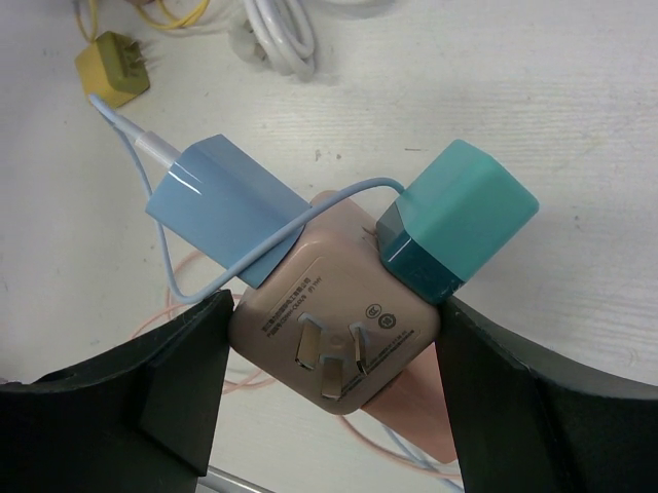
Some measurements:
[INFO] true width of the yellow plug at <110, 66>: 49mm
